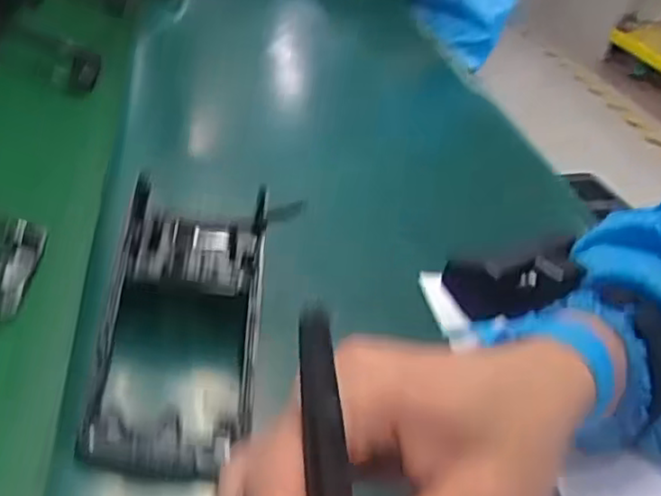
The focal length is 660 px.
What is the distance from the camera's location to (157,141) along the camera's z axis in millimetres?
1066

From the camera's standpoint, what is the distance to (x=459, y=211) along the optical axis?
130.7cm

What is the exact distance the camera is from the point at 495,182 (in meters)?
1.295

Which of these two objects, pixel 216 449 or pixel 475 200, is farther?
pixel 475 200

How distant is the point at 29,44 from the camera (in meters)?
0.575

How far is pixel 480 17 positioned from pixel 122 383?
1065 mm

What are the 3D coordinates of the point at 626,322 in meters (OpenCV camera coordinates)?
(0.124, 0.031, 0.287)

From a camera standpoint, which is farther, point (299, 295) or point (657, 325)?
point (299, 295)

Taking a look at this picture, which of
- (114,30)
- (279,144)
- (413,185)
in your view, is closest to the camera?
(114,30)

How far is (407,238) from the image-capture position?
4.325ft

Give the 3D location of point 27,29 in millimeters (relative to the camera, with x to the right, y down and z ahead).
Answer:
(-276, -199, 584)

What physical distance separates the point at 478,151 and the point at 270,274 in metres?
0.451

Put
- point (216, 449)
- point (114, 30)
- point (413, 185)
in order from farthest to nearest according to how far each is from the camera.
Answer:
point (413, 185) > point (114, 30) > point (216, 449)

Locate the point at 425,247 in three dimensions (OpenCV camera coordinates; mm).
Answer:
(186, -1, 1330)

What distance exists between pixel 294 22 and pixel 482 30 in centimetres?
42.5

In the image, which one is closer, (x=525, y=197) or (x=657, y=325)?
(x=657, y=325)

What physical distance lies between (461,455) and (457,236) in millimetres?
1158

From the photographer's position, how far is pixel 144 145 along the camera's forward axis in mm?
1072

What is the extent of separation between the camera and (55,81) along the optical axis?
568mm

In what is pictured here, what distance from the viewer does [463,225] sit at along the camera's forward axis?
4.364 ft

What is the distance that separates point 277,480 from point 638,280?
212 mm

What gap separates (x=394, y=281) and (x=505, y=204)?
0.870 ft

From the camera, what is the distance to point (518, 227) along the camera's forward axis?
1.363 metres
